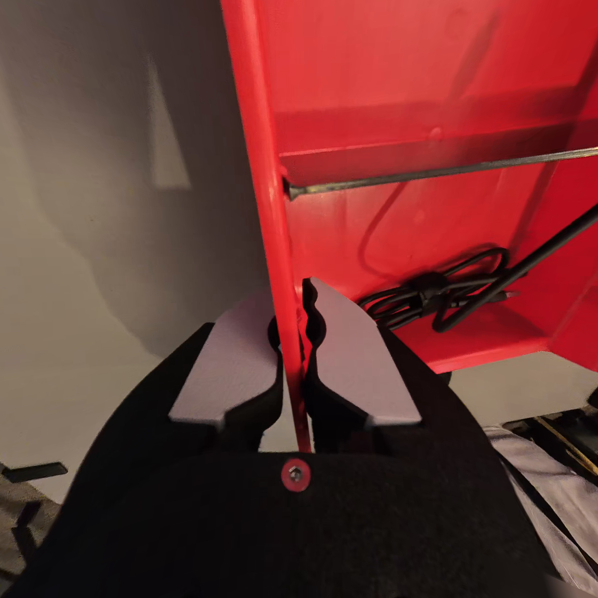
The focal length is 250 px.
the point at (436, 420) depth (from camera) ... 6.3 centimeters
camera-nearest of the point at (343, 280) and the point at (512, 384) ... the point at (343, 280)
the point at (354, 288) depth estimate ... 18.8 centimeters
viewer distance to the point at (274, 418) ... 7.8 centimeters
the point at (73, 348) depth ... 17.6 centimeters
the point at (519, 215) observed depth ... 18.3 centimeters
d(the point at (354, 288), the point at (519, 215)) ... 13.1 centimeters
